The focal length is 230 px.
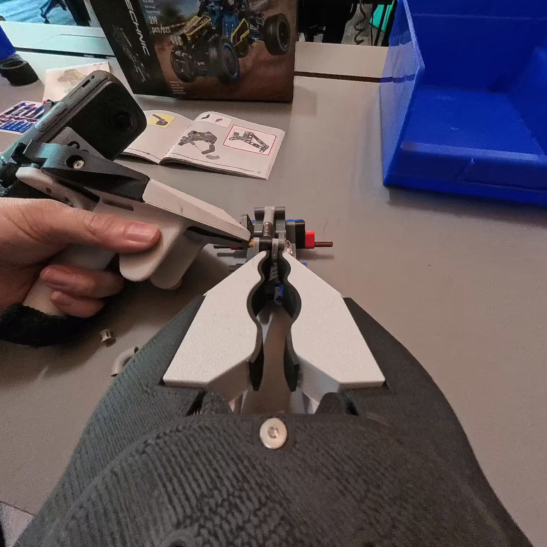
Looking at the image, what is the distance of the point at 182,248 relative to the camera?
0.167 metres

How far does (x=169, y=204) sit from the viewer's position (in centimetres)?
13.2

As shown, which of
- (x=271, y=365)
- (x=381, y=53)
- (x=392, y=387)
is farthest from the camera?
(x=381, y=53)

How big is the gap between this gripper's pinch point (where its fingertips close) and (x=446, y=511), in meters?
0.129

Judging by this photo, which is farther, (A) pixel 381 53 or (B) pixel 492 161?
(A) pixel 381 53

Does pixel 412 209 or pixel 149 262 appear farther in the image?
pixel 412 209

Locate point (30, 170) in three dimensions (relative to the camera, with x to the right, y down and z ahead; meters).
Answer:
(-0.144, -0.061, 0.136)

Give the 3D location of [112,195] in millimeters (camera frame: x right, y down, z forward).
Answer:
(-94, -45, 134)

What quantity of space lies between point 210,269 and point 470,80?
48.9 centimetres

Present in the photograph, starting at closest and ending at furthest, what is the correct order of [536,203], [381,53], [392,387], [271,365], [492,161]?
[392,387]
[271,365]
[492,161]
[536,203]
[381,53]

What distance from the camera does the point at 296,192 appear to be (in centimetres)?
25.0

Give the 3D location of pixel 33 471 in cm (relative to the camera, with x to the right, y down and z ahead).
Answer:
(-13.7, 11.3, 13.0)

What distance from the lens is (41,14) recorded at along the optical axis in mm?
2950

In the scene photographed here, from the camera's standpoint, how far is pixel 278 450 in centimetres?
4.7

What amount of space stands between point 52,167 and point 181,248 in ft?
0.256

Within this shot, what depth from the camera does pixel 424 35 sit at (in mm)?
328

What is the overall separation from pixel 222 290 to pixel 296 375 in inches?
1.81

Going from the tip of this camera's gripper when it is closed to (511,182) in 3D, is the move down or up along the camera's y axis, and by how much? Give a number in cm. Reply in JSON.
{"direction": "up", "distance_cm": 6.7}

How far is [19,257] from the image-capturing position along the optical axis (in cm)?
13.2

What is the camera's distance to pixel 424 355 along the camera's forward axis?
0.160m

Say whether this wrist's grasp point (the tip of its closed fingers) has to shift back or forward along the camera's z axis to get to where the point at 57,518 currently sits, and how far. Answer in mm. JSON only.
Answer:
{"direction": "back", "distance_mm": 111}

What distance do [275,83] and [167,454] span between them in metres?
0.423

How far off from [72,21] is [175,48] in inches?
171.98

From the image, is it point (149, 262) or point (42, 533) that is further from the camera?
point (149, 262)

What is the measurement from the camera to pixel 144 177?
13.0cm

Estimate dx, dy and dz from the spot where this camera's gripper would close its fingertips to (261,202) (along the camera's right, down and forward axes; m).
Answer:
(-0.013, -0.060, 0.090)

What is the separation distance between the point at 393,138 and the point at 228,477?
282 millimetres
